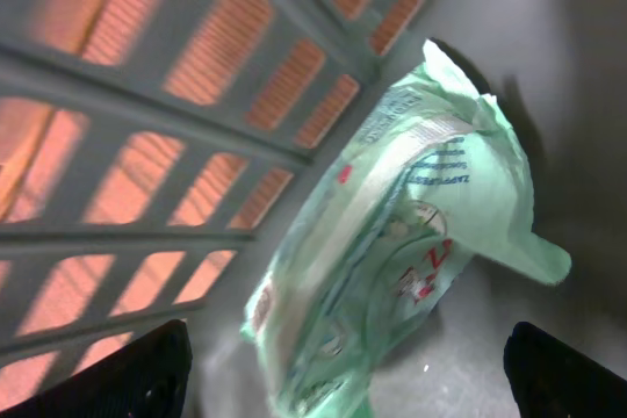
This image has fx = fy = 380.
Is the mint-green packet at (418, 203) within 2cm of the gripper's line of approach? (Y/N) N
fingertips to the mint-green packet at (418, 203), forward component along the tool axis only (centimetres)? Moving straight along its axis, the tool tip reaches the level of the mint-green packet at (418, 203) after 1.4cm.
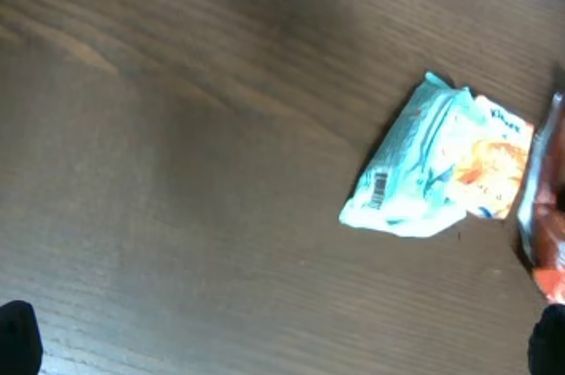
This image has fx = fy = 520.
fingertips to the barcode at (379, 175), forward component along the tool axis only (centimetres)? Moving straight along its axis, the tool tip reaches the level of the barcode at (379, 175) after 22.7cm.
